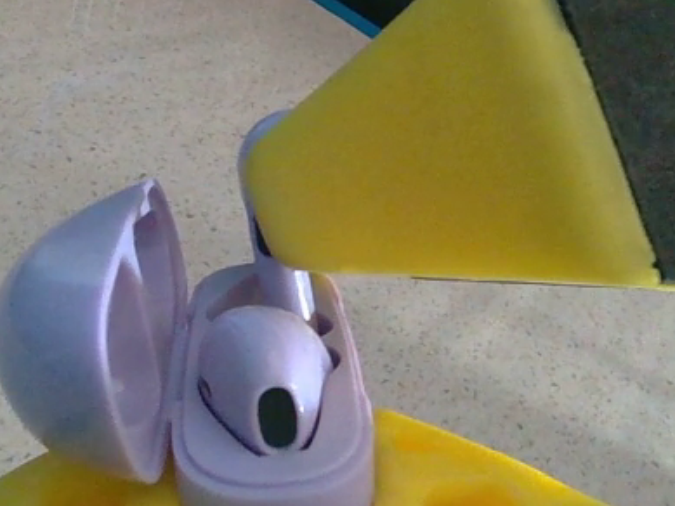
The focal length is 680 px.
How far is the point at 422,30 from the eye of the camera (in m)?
0.06

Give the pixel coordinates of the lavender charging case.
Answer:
(275, 486)

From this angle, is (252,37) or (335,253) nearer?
(335,253)

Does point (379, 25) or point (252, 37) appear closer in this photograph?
point (252, 37)

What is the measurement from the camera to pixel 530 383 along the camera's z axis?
1.382 feet

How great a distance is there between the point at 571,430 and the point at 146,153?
1.025ft

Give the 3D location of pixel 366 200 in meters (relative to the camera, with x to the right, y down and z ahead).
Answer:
(0.003, -0.006, 0.072)

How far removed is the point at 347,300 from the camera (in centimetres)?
41.3

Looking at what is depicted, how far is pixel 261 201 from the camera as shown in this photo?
0.259ft

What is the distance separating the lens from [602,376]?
0.45 m

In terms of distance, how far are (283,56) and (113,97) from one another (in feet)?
0.67

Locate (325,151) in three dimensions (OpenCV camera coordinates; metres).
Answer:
(-0.001, -0.011, 0.072)

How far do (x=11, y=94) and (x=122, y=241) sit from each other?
429 millimetres

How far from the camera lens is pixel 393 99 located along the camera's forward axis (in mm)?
67

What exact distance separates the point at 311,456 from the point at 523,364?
39.0 centimetres

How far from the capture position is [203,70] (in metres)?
0.55

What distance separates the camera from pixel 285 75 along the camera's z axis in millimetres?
603

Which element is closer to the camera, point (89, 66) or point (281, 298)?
point (281, 298)
